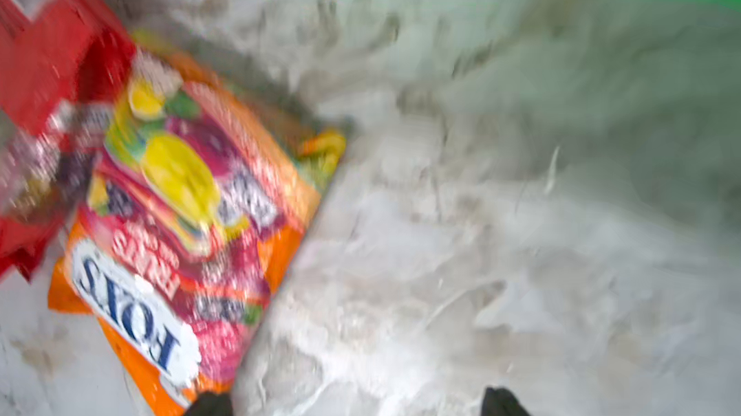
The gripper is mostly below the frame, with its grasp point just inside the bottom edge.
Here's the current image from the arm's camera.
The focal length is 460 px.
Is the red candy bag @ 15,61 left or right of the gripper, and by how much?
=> 0.181 meters to the left
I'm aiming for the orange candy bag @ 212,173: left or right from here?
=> Left
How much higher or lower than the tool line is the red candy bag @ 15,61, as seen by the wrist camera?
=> 0.018 meters up
